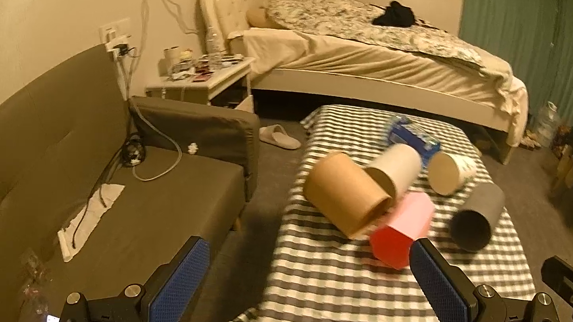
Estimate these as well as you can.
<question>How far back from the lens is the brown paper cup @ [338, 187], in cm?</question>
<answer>28.4 centimetres</answer>
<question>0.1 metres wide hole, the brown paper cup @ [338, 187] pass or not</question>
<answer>Yes</answer>
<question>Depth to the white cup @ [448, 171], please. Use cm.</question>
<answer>35.1 centimetres</answer>
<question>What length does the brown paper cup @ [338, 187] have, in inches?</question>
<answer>4.1 inches</answer>
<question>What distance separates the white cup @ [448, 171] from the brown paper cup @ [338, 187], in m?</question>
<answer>0.205 metres</answer>
